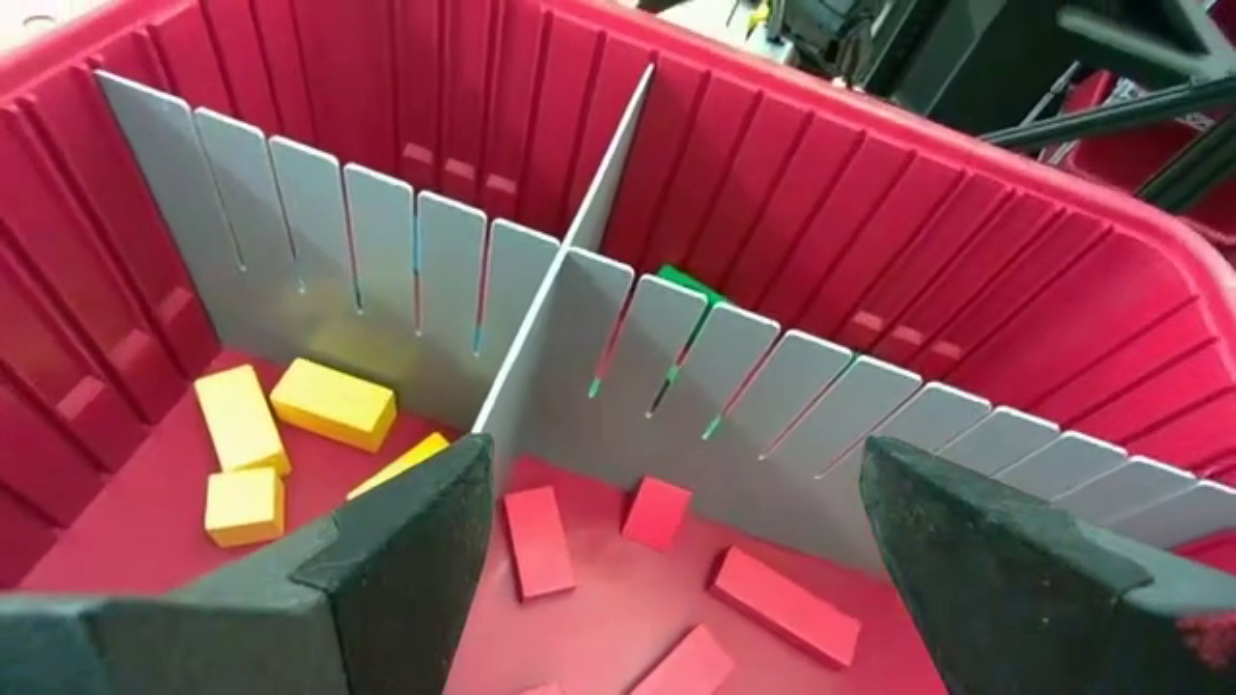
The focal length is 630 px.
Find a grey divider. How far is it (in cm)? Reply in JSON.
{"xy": [1074, 460], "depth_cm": 27.4}
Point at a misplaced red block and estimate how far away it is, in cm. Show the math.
Pixel: (663, 500)
Endpoints: (645, 542), (669, 483)
Size in the image = sqrt((669 - 645)^2 + (542 - 483)^2) = 64 px
True size ≈ 4.0 cm
Depth = focal length * true size / size in the image = 630 * 4.0 / 64 = 39.4 cm
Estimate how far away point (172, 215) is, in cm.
30.4
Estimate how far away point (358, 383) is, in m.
0.37
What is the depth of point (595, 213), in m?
0.32
